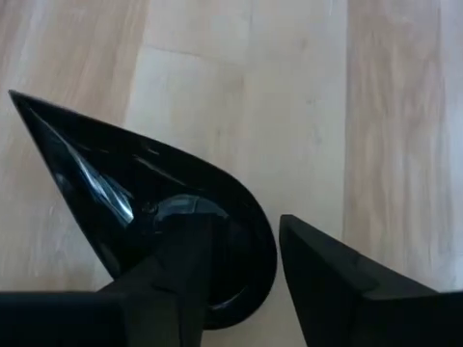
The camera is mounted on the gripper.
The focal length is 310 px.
In this image, the teardrop plate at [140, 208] sits on the gripper's left.
The z-distance from the camera to the teardrop plate is four inches.
